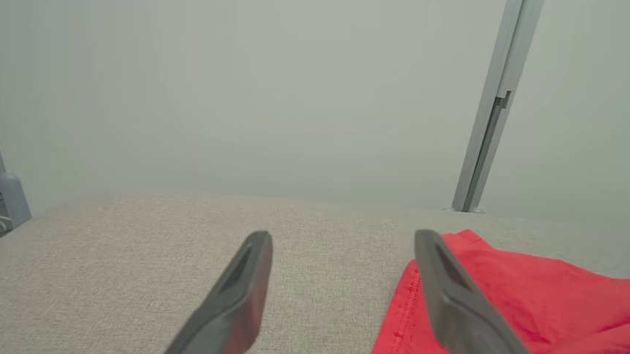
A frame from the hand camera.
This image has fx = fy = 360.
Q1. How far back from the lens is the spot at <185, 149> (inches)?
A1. Around 29.7in.

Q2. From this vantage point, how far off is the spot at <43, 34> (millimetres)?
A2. 677mm from the camera.

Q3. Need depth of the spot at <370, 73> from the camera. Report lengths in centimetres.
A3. Roughly 68.6cm from the viewpoint.

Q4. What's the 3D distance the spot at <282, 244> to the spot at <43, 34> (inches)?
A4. Looks like 24.7in.

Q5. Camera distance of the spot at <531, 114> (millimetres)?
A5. Roughly 716mm from the viewpoint.

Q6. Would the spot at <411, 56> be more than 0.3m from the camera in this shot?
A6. Yes

